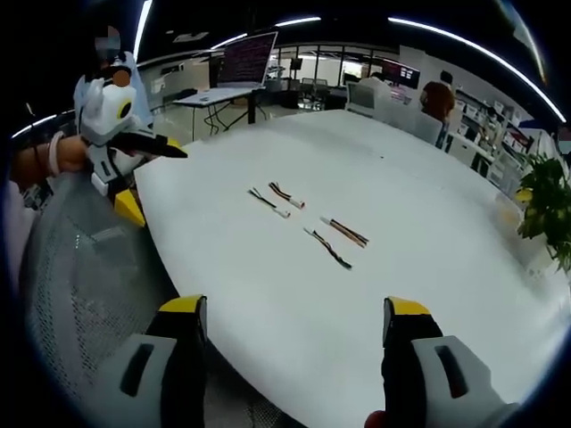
| the spot at pixel [194, 161] compared to the spot at pixel [409, 112], nearer | The spot at pixel [194, 161]. |
| the spot at pixel [203, 228] or the spot at pixel [240, 318] in front | The spot at pixel [240, 318]. |
| the spot at pixel [336, 344] distance from lens | 162mm. |
| range to the spot at pixel [338, 96] | 3721mm. |
| the spot at pixel [203, 228] to the spot at pixel [338, 96] dist | 4674mm. |
| the spot at pixel [144, 249] z-depth | 230mm. |
